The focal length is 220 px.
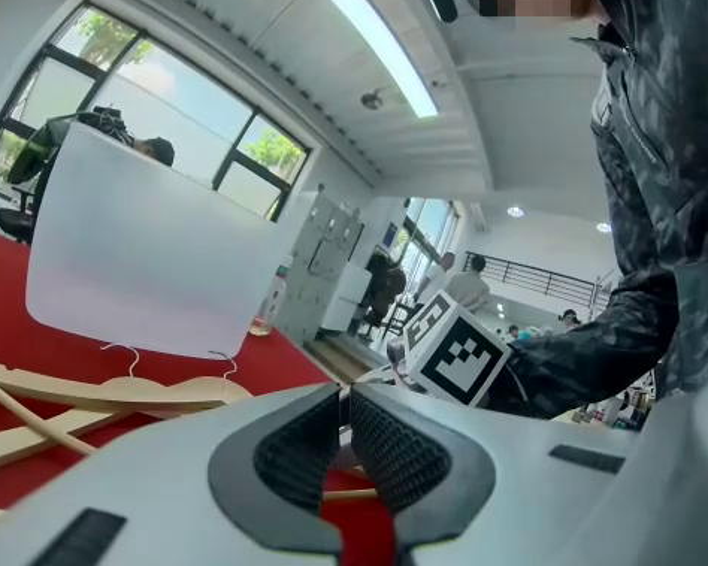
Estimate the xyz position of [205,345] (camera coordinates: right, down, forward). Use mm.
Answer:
(-226, 99, 304)

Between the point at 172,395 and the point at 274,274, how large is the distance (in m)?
0.22

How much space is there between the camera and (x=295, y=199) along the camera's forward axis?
9.305 ft

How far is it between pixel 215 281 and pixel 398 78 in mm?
1945

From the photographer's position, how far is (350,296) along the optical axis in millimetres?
3333

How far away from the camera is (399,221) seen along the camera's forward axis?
176.36 inches

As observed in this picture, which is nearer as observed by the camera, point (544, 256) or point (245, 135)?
point (245, 135)

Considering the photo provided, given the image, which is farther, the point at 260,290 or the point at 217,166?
the point at 217,166

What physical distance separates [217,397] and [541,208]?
125.21 inches

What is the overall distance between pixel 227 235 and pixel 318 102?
304.0 centimetres

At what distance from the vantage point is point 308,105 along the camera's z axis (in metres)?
2.37

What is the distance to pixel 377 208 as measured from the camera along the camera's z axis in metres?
3.95

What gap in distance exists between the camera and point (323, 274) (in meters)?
2.96

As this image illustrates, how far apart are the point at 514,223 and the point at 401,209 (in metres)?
3.32

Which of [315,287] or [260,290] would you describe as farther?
[315,287]

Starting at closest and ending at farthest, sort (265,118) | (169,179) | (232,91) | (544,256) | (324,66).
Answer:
(169,179), (324,66), (232,91), (265,118), (544,256)

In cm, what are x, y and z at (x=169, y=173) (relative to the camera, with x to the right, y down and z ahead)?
(-21.3, -12.3, 19.9)

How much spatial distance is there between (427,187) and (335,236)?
154.0 centimetres

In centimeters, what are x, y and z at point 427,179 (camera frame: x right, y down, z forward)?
(109.4, -150.9, 303.2)

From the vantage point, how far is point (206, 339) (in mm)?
303

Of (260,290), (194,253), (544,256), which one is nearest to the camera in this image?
(194,253)

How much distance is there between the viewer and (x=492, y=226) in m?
5.38

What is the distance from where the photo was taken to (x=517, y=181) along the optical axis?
2243mm
